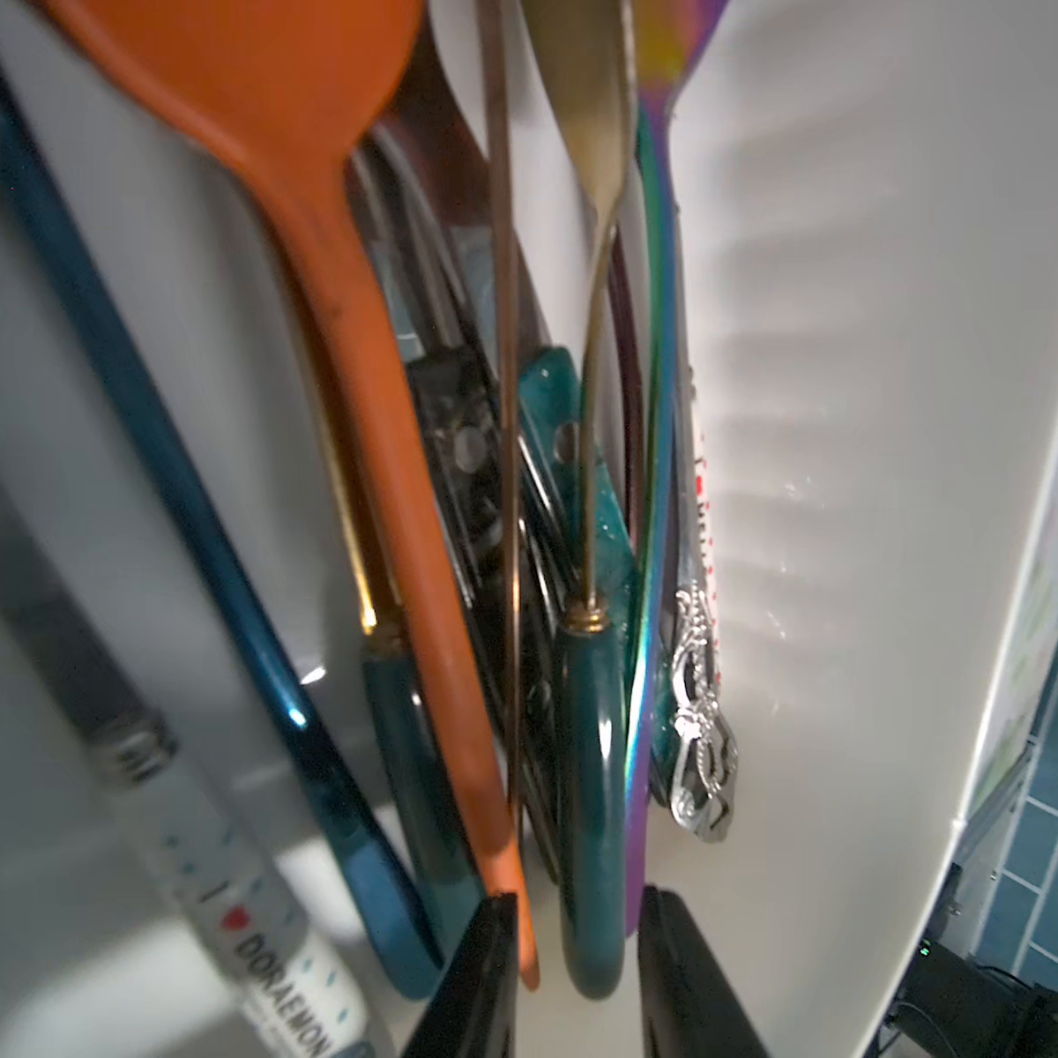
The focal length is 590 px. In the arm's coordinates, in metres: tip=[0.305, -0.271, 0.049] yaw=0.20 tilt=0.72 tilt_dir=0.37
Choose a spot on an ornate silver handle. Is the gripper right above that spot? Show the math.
Ornate silver handle: at (699, 733)
Spot straight below the gripper: (550, 864)
Offset right in the image ~ 0.049 m
Offset up in the image ~ -0.003 m
Image right, in the arm's axes = (cos(yaw), sin(yaw)) = (cos(0.20), sin(0.20)) = (0.980, 0.199)
Image up, in the arm's axes = (-sin(yaw), cos(yaw)) = (-0.199, 0.980)
Move = offset right * image right + offset up * image up = 0.049 * (0.980, 0.199) + (-0.003) * (-0.199, 0.980) = (0.049, 0.007) m
Goal = tip + move = (0.305, -0.271) + (0.049, 0.007) = (0.354, -0.264) m
Distance to move = sqrt(0.049**2 + 0.007**2) = 0.049 m
Lined up (within 0.02 m)? 0.049 >= 0.02, so no
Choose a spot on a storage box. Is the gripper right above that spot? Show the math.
Storage box: at (896, 458)
Spot straight below the gripper: (550, 864)
Offset right in the image ~ 0.070 m
Offset up in the image ~ 0.058 m
Image right, in the arm's axes = (cos(yaw), sin(yaw)) = (cos(0.20), sin(0.20)) = (0.980, 0.199)
Image up, in the arm's axes = (-sin(yaw), cos(yaw)) = (-0.199, 0.980)
Move = offset right * image right + offset up * image up = 0.070 * (0.980, 0.199) + 0.058 * (-0.199, 0.980) = (0.057, 0.071) m
Goal = tip + move = (0.305, -0.271) + (0.057, 0.071) = (0.362, -0.200) m
Distance to move = sqrt(0.057**2 + 0.071**2) = 0.091 m
Lined up (within 0.02 m)? 0.091 >= 0.02, so no
